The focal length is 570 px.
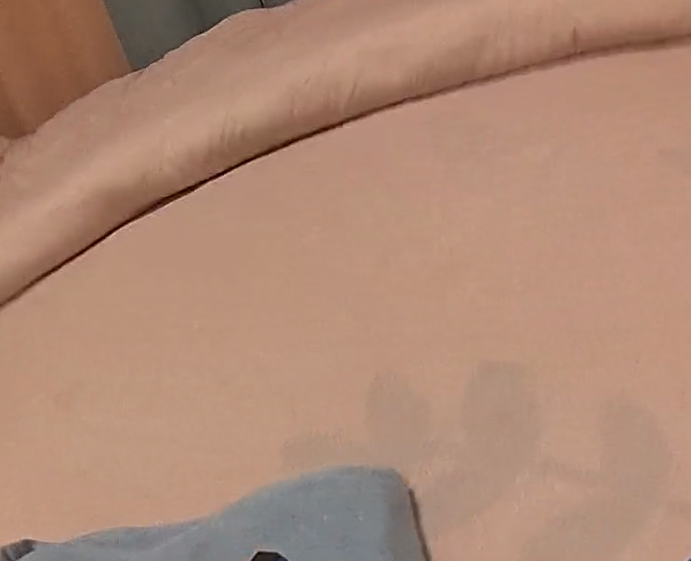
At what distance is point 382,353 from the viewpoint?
260 mm

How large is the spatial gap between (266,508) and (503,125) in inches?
13.41

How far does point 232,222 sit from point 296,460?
0.277m

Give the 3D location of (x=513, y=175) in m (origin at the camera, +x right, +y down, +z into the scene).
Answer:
(0.104, -0.070, 0.353)

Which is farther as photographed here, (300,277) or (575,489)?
(300,277)

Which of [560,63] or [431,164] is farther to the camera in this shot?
[560,63]

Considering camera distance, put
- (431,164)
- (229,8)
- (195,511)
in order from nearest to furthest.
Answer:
(195,511) → (431,164) → (229,8)

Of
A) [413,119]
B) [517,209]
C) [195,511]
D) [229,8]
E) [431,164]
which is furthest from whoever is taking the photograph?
[229,8]

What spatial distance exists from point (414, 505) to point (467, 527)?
0.074 ft

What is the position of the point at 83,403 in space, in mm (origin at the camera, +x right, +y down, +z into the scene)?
(-183, 72, 358)

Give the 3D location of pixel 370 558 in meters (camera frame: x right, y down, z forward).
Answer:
(0.005, 0.084, 0.161)

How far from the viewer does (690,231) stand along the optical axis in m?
0.248

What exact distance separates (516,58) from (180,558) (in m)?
0.496

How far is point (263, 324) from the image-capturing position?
1.069 ft

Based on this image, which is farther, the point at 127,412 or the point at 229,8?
the point at 229,8

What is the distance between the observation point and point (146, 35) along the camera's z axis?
3.958ft

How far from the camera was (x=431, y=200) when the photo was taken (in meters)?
0.363

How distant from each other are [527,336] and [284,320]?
0.462 feet

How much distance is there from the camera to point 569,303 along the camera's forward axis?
23.8 cm

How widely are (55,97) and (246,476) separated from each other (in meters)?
1.361

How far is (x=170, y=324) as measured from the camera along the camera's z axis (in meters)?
0.382

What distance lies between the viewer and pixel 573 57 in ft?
1.658

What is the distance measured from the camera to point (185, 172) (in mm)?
571
